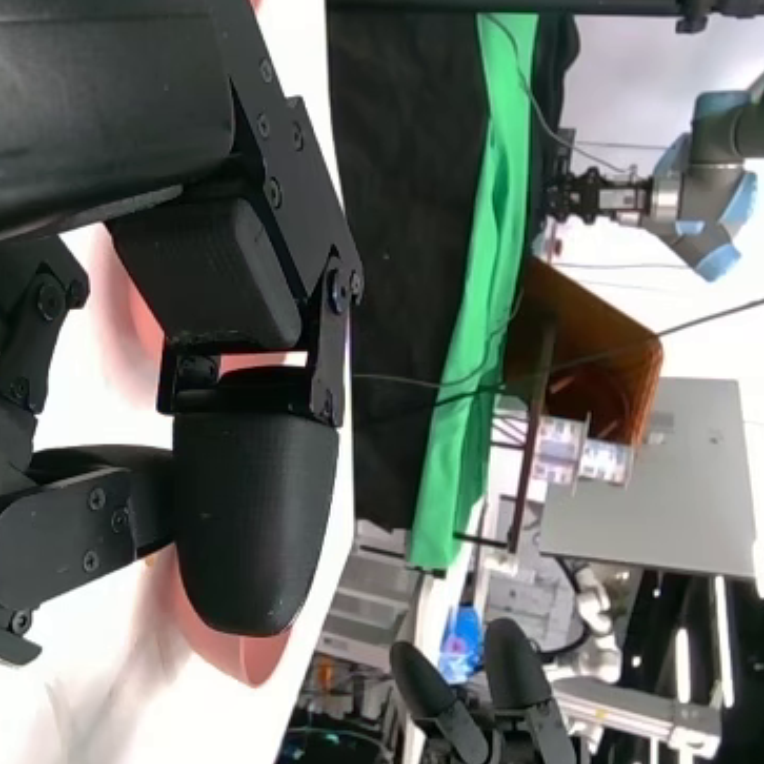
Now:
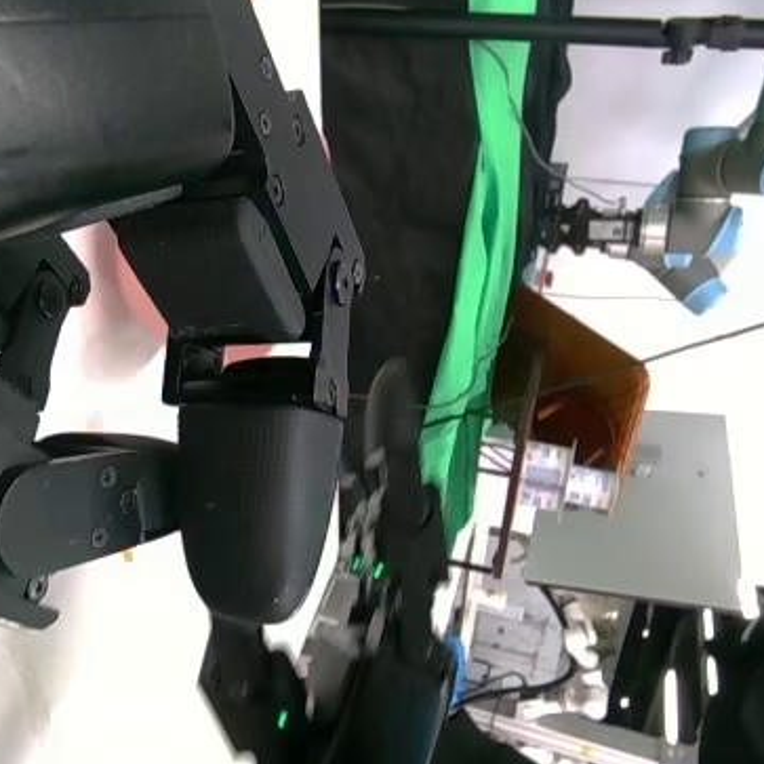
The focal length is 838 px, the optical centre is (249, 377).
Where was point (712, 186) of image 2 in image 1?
[725, 151]
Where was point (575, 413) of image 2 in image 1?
[587, 385]
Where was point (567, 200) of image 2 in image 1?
[576, 169]
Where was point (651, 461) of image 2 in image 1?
[664, 429]
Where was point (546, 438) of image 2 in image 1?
[559, 413]
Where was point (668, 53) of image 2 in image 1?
[681, 22]
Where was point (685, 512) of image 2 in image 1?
[699, 481]
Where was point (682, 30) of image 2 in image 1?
out of view
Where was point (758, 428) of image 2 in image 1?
out of view
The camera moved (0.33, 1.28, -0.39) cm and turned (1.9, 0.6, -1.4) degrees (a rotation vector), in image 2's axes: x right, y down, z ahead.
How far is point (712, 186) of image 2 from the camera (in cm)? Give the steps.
Same point in image 1: (725, 151)
Lens distortion: small
Without the rotation = (725, 151) rotated by (-1.9, -0.6, 1.4) degrees = (715, 193)
Shift in y = 193 - 186 = 7 px, too small to triangulate
Depth ≈ 119.2 cm
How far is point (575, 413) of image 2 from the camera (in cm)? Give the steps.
Same point in image 1: (587, 385)
Lens distortion: small
Without the rotation = (587, 385) rotated by (-1.9, -0.6, 1.4) degrees = (577, 421)
Shift in y = 421 - 413 = 8 px, too small to triangulate
Depth ≈ 117.3 cm
